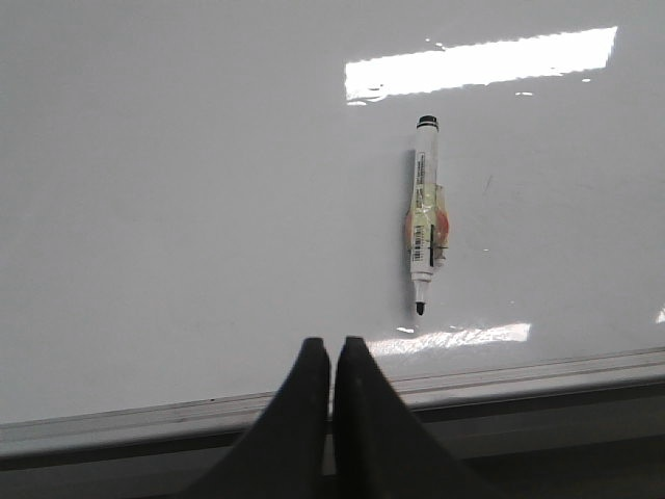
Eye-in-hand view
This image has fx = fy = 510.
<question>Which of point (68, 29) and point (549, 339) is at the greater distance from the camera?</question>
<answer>point (68, 29)</answer>
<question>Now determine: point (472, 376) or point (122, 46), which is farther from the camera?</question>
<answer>point (122, 46)</answer>
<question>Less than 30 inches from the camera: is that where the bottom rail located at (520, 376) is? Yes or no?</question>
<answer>yes</answer>
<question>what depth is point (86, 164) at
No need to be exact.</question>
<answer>15 inches</answer>
